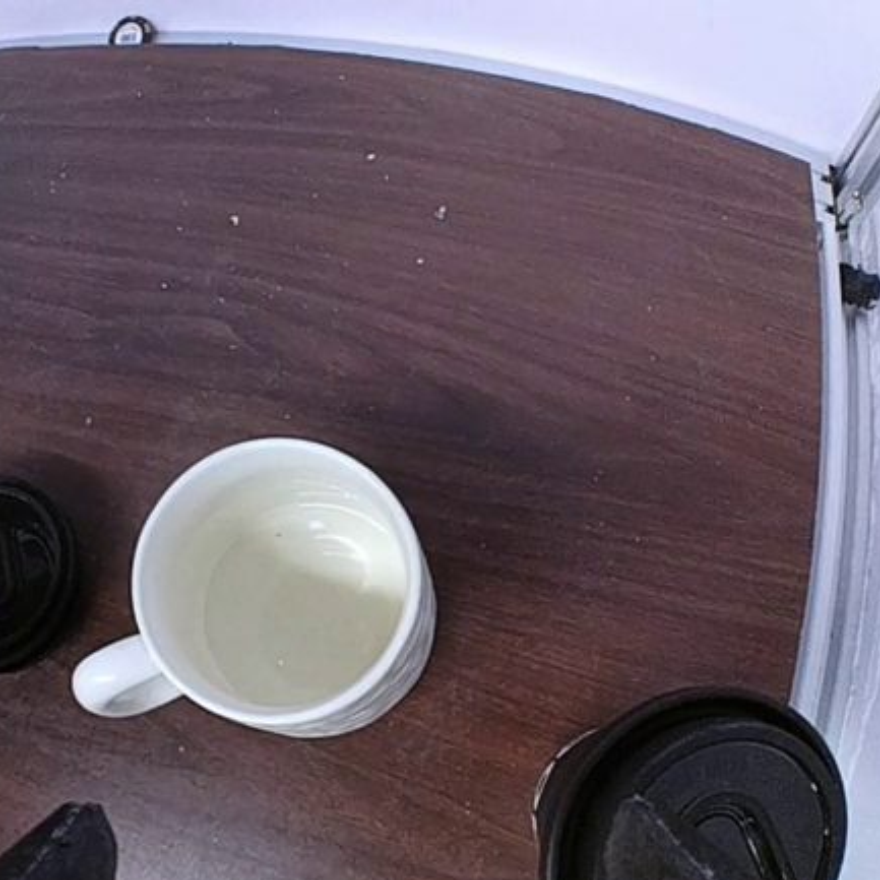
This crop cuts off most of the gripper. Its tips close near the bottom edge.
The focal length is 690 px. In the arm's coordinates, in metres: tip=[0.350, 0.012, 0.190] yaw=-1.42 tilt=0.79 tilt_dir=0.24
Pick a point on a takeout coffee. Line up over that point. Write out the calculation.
Takeout coffee: at (716, 773)
Where the gripper would land: (399, 780)
Error right in the image ≈ 0.082 m
Error up in the image ≈ 0.003 m
Image right, in the arm's axes = (cos(yaw), sin(yaw)) = (cos(-1.42), sin(-1.42)) = (0.150, -0.989)
Image up, in the arm's axes = (-sin(yaw), cos(yaw)) = (0.989, 0.150)
Move = error right × image right + error up × image up = 0.082 × (0.150, -0.989) + 0.003 × (0.989, 0.150) = (0.015, -0.081) m
Target = tip + move = (0.350, 0.012) + (0.015, -0.081) = (0.365, -0.069) m
Length of the move = √(0.015² + (-0.081)²) = 0.082 m
Lined up before moving (within 0.02 m)? 0.082 ≥ 0.02, so no
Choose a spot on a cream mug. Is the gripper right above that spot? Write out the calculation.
Cream mug: at (283, 590)
Where the gripper would land: (399, 780)
Error right in the image ≈ -0.046 m
Error up in the image ≈ 0.079 m
Image right, in the arm's axes = (cos(yaw), sin(yaw)) = (cos(-1.42), sin(-1.42)) = (0.150, -0.989)
Image up, in the arm's axes = (-sin(yaw), cos(yaw)) = (0.989, 0.150)
Move = error right × image right + error up × image up = -0.046 × (0.150, -0.989) + 0.079 × (0.989, 0.150) = (0.071, 0.057) m
Target = tip + move = (0.350, 0.012) + (0.071, 0.057) = (0.421, 0.069) m
Length of the move = √(0.071² + 0.057²) = 0.091 m
Lined up (within 0.02 m)? 0.091 ≥ 0.02, so no
